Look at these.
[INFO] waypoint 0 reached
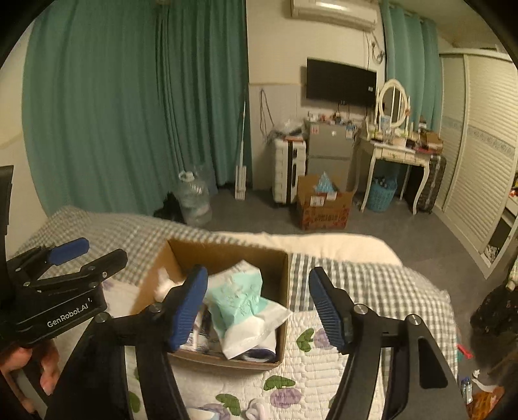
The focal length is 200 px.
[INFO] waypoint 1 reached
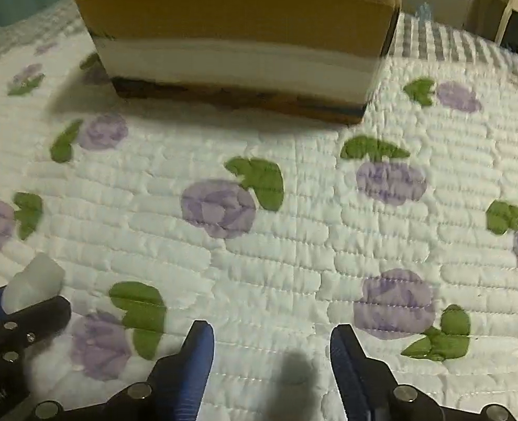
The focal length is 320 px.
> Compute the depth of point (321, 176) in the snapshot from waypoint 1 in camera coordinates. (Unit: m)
0.21 meters
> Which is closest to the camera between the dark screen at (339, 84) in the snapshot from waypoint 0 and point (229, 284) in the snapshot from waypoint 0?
point (229, 284) in the snapshot from waypoint 0
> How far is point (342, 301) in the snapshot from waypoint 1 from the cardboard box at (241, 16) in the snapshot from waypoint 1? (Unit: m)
0.18 meters
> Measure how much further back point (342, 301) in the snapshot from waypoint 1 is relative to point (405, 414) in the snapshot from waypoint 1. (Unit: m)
0.11 meters
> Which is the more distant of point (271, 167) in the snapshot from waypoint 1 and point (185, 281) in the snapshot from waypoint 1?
point (271, 167) in the snapshot from waypoint 1
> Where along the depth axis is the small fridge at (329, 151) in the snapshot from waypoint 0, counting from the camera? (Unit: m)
1.58 meters
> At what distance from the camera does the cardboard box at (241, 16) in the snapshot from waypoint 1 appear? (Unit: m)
0.17 meters
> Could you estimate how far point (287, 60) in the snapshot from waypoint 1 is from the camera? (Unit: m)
0.20 meters
